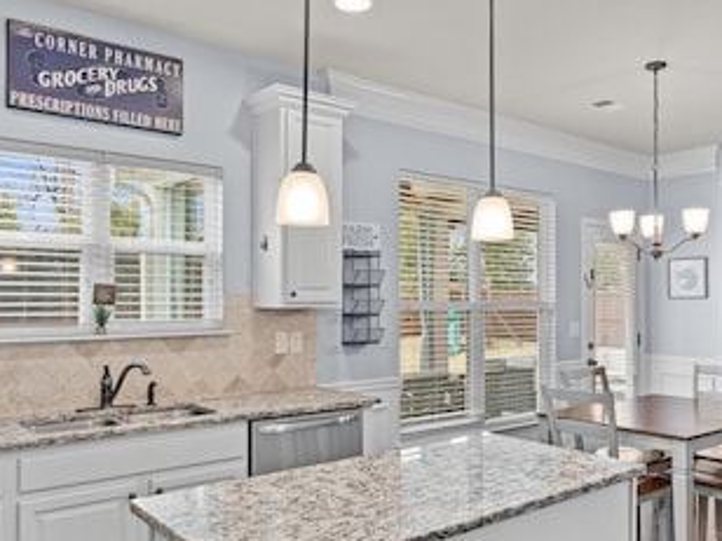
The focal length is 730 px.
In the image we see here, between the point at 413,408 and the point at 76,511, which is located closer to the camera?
the point at 76,511

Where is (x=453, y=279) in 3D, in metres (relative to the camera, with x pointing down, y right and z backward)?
(0.07, 0.66, -5.11)

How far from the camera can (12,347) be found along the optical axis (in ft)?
10.9

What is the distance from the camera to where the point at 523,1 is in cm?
330

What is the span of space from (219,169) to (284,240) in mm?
507

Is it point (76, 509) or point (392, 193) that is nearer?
point (76, 509)

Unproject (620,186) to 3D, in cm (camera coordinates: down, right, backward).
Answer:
(-74, 229, -630)

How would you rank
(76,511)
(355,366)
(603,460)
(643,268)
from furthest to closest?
(643,268)
(355,366)
(76,511)
(603,460)

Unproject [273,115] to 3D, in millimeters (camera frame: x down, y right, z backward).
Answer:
(-804, -443, -3918)

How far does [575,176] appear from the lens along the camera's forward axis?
233 inches

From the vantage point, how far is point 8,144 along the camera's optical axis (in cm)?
334

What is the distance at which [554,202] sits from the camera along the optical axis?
5.72 meters

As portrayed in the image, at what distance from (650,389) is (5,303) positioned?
5242 millimetres

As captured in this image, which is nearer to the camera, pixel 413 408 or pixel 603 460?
pixel 603 460

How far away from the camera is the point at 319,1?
3.36 metres

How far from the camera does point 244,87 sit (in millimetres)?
4064

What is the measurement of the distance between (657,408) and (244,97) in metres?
2.89

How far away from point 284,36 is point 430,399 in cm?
250

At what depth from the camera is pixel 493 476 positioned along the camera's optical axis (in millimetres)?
2073

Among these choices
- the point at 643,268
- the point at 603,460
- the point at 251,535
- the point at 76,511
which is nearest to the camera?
the point at 251,535

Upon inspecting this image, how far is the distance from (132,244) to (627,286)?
14.3 feet

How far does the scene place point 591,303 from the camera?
5.94 metres

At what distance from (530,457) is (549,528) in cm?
38
